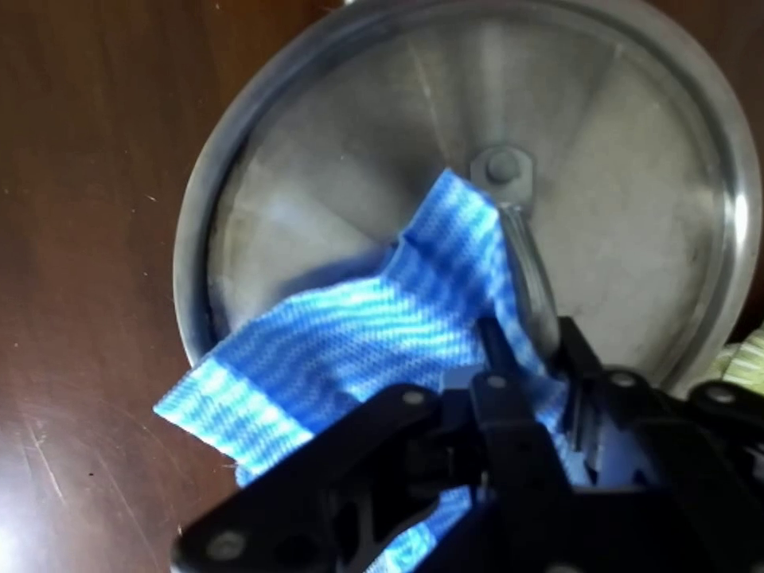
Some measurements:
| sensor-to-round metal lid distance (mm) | 223 |
